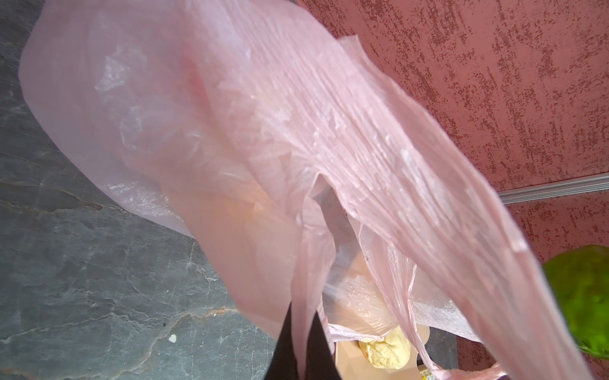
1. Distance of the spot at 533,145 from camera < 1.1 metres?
Yep
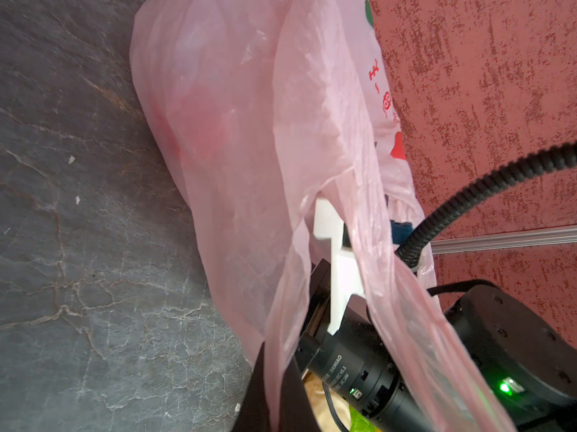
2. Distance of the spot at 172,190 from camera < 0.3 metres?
Yep
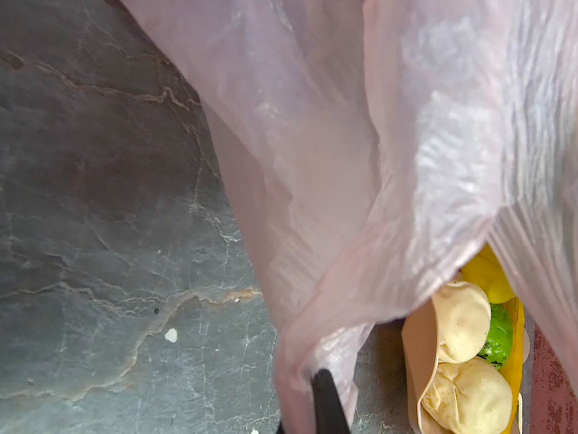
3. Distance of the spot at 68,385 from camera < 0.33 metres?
Yep
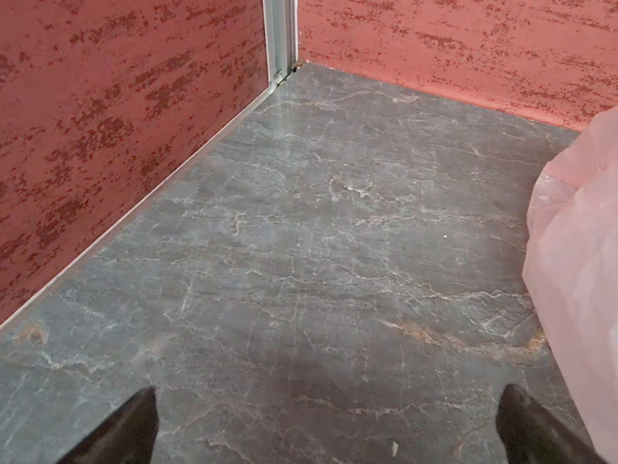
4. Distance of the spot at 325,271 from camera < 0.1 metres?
Nope
